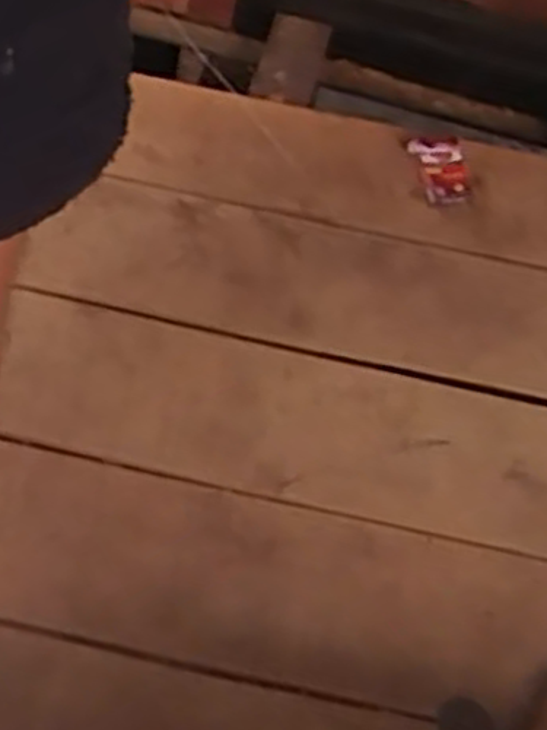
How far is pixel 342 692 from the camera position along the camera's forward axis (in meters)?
1.127

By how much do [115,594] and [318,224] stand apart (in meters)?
0.568

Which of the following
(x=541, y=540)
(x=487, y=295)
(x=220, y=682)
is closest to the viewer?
(x=220, y=682)

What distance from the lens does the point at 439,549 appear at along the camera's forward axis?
3.956ft

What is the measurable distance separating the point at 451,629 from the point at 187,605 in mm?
287

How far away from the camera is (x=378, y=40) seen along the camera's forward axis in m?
1.579

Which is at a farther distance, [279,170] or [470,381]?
[279,170]

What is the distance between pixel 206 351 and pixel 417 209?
36.4 cm

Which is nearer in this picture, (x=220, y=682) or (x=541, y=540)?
(x=220, y=682)

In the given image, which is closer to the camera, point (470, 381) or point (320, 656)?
point (320, 656)

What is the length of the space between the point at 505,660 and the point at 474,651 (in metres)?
0.033

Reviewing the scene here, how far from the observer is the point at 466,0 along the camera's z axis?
148.4 cm

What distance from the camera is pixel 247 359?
1.259 m

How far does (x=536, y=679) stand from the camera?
1.164 m

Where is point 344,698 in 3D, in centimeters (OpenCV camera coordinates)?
(7.1, 34.0, 112.2)

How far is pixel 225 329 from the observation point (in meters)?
1.287

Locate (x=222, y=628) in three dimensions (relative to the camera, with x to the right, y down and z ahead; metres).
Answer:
(-0.055, 0.274, 1.126)

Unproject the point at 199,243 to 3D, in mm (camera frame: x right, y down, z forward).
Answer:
(-97, -158, 1354)

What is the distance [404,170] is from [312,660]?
66.7 cm

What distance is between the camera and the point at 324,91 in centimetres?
159.1

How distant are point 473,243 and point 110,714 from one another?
2.403 feet

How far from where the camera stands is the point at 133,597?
1110 mm

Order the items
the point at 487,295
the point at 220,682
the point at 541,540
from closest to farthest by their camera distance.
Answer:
the point at 220,682
the point at 541,540
the point at 487,295
